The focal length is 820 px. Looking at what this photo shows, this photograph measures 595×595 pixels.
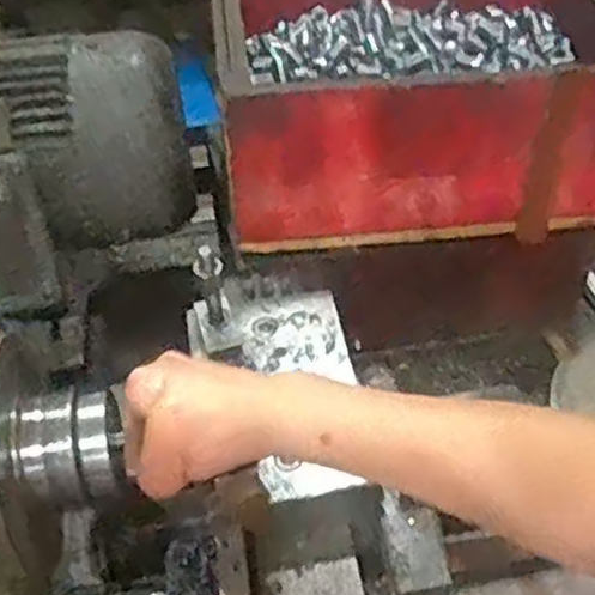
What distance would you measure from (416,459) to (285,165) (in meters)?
0.34

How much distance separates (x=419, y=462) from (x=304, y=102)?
0.33m

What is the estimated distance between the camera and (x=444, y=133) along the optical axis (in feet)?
2.15

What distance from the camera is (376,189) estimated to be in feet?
2.23

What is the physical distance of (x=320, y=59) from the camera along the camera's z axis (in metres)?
0.71

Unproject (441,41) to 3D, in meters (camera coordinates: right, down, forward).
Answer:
(0.129, -0.229, 0.736)

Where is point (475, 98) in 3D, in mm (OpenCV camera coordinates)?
(140, -155, 639)

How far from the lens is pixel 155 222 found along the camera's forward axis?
0.79 metres

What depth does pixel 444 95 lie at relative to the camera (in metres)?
0.63

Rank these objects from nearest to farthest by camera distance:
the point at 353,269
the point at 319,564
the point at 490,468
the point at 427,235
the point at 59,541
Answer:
the point at 490,468, the point at 319,564, the point at 59,541, the point at 427,235, the point at 353,269

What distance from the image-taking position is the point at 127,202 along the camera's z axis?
757mm

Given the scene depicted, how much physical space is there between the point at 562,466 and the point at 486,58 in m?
0.49

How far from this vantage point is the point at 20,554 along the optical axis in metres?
0.47

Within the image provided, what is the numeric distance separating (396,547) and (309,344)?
0.16 meters

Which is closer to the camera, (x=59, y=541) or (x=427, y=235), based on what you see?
(x=59, y=541)

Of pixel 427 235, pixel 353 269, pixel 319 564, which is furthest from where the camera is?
pixel 353 269

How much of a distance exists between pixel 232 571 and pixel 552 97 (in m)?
0.43

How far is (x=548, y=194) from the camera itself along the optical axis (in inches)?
27.99

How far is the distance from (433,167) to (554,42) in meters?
0.20

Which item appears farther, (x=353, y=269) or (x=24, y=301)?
(x=353, y=269)

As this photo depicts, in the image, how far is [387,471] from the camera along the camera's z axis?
0.40 m

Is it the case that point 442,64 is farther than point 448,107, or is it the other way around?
point 442,64

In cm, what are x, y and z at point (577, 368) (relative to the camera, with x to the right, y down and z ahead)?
(22.5, 5.7, 64.6)
